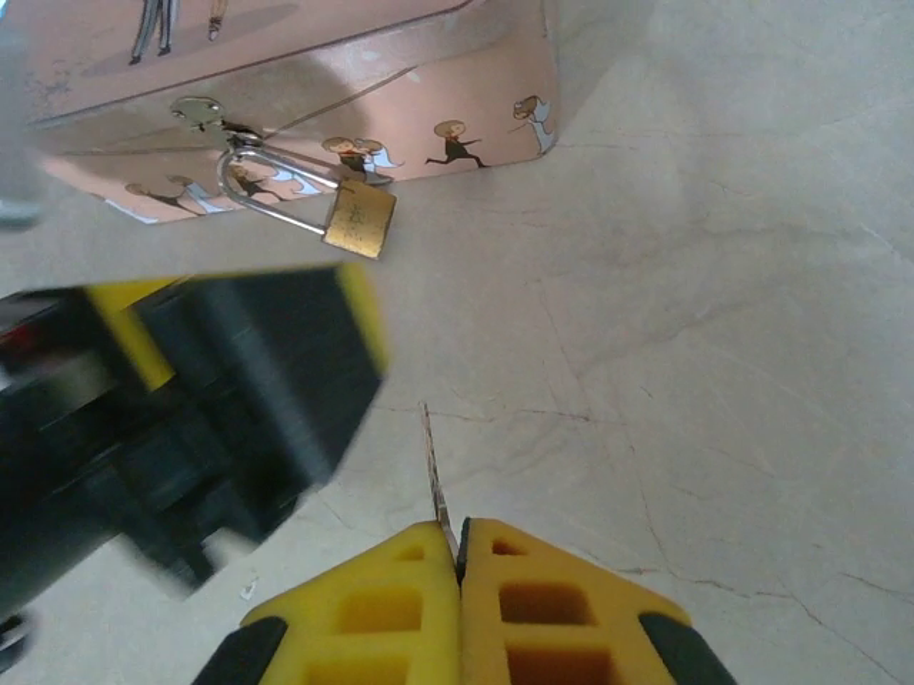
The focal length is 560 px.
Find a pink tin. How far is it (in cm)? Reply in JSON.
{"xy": [430, 59], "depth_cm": 18.0}
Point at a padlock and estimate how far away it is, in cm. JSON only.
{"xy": [360, 217], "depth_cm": 24.1}
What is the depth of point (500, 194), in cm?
24.0
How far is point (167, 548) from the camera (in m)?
0.122
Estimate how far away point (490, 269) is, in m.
0.234
